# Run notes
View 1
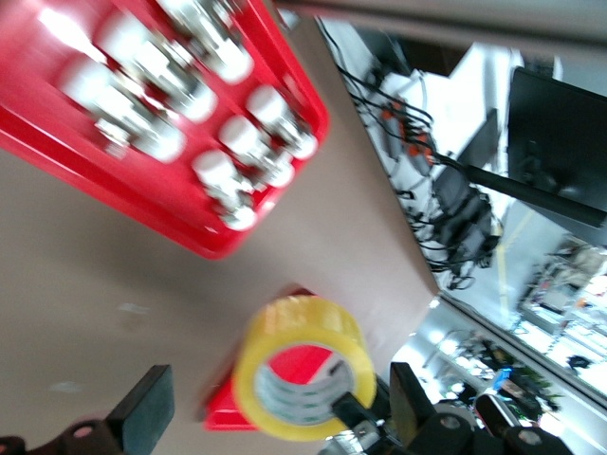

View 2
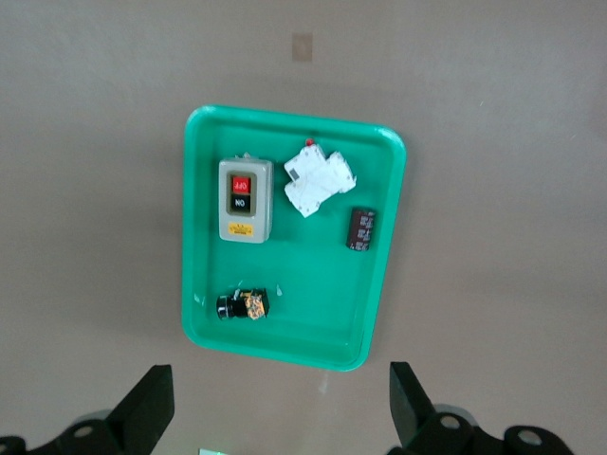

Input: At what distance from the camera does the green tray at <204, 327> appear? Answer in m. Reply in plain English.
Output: Depth: 0.530 meters.
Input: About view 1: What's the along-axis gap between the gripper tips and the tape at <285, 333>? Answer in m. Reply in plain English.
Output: Roughly 0.135 meters ahead of the tips.
